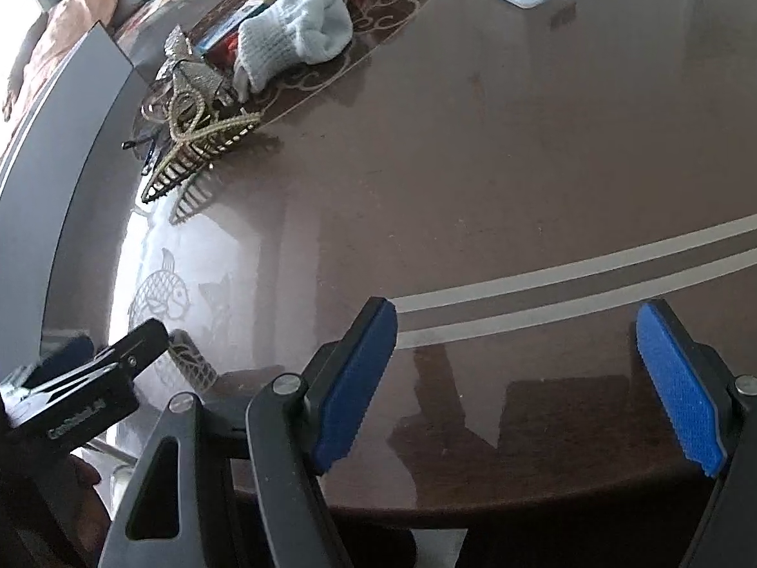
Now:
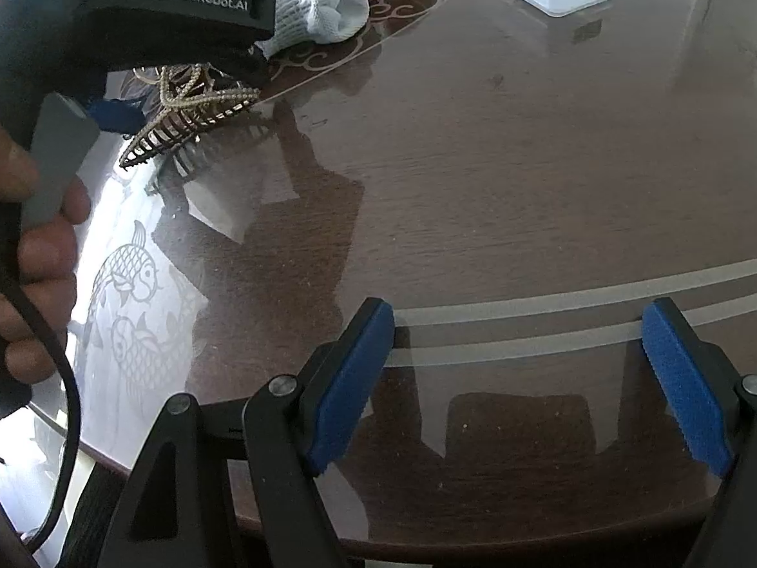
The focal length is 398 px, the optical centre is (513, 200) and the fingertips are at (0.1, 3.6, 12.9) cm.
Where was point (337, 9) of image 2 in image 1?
[322, 30]
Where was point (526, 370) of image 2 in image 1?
[513, 341]
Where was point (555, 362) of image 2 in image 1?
[538, 333]
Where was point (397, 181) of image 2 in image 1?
[394, 182]
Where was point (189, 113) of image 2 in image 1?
[200, 144]
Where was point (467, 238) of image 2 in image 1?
[460, 227]
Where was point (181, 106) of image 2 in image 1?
[191, 139]
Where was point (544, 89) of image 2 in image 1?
[520, 79]
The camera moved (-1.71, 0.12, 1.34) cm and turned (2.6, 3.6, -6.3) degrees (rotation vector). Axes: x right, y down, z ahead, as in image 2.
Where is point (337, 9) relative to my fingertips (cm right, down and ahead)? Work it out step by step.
In image 1: (322, 30)
Lens distortion: significant, but it mostly cancels in the depth
Without the rotation = (322, 30) rotated by (-2.6, -3.6, 6.3) degrees = (314, 25)
Shift in x = 314 − 337 = -23 px
Pixels from centre = 314 − 513 = -199 px
Depth = (focal length × move right − pixels from centre × move ahead) / shift = (398 × (-1.71) − (-199) × 1.34) / (-23) = (-680.58 − (-266.66)) / (-23) = -413.92 / (-23) = 18.0 cm
Right of the camera ≈ -9.4 cm
Down from the camera ≈ -10.3 cm
Offset = (right, down, depth) − fingertips = (-9.4, -10.3, 18.0) − (0.1, 3.6, 12.9) = (-9.5, -13.9, 5.1) cm
Between the fingers? no
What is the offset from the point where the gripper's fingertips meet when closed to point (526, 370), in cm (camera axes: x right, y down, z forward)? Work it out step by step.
In image 1: (513, 341)
Lens distortion: small
Without the rotation = (513, 341) rotated by (-2.6, -3.6, 6.3) degrees = (471, 360)
Shift in x = 471 − 526 = -55 px
Pixels from centre = 471 − 513 = -42 px
Depth = (focal length × move right − pixels from centre × move ahead) / shift = (398 × (-1.71) − (-42) × 1.34) / (-55) = (-680.58 − (-56.28)) / (-55) = -624.3 / (-55) = 11.4 cm
Right of the camera ≈ 0.4 cm
Down from the camera ≈ 5.2 cm
Offset = (right, down, depth) − fingertips = (0.4, 5.2, 11.4) − (0.1, 3.6, 12.9) = (0.3, 1.6, -1.5) cm
Between the fingers? maybe
